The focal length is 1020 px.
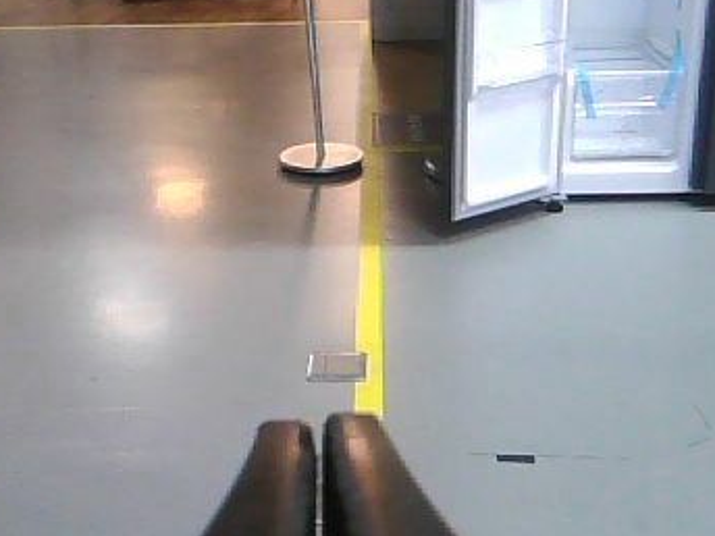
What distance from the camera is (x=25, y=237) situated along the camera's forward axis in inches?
105.39

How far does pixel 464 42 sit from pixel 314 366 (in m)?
0.873

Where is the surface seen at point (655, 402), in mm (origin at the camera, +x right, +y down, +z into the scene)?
(528, 237, 1867)

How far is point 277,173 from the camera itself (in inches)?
122.73

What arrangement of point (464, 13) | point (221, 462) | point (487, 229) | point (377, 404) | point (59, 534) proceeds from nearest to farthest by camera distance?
point (59, 534), point (221, 462), point (377, 404), point (464, 13), point (487, 229)

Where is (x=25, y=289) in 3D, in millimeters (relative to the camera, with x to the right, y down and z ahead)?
(-773, 51, 2375)

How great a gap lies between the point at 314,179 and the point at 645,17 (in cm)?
108.0

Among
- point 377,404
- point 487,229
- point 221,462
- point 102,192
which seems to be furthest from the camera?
point 102,192

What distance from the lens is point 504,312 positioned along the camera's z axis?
2.201 metres

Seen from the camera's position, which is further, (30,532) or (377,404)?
(377,404)

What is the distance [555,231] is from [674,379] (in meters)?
0.740

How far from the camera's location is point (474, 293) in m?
2.281

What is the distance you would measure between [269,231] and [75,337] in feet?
2.226

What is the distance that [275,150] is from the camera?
3328mm

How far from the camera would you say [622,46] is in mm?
3088

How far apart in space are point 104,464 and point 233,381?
327 mm

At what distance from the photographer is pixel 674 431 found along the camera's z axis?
177.9 centimetres

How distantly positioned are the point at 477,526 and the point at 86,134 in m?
2.492

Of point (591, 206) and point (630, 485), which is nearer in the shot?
point (630, 485)

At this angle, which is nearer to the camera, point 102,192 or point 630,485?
point 630,485

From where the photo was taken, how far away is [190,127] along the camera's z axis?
143.28 inches

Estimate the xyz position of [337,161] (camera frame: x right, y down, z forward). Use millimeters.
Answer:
(-60, -327, 3124)

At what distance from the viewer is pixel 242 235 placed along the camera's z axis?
8.680 feet
